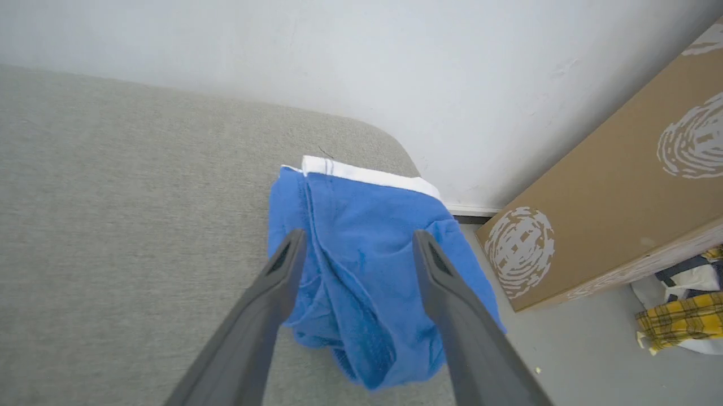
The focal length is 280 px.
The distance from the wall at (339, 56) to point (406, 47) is 10 centimeters.
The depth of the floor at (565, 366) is 60 centimeters.
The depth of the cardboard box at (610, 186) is 51 centimeters.
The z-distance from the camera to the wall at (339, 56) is 39 centimeters.
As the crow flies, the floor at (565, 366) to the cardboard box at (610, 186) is 41 centimeters.
